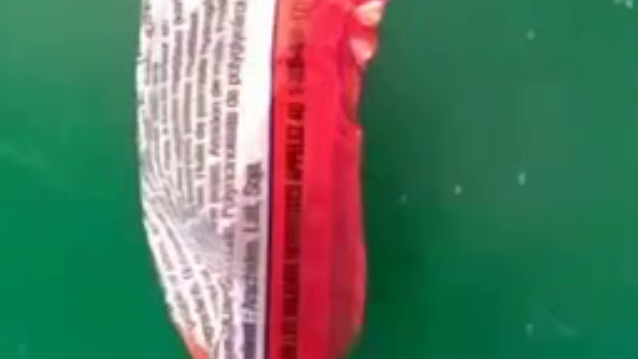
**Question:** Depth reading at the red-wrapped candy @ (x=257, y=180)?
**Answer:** Around 0.092 meters.

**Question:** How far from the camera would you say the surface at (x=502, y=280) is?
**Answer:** Around 0.116 meters.

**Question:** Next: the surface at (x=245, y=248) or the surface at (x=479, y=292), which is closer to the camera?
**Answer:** The surface at (x=245, y=248).

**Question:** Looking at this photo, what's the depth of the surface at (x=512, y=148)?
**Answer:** Around 0.115 meters.

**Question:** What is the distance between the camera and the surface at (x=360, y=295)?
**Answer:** Around 0.099 meters.

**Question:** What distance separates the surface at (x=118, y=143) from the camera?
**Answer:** Around 0.113 meters.

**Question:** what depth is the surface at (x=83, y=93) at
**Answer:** Around 0.113 meters.

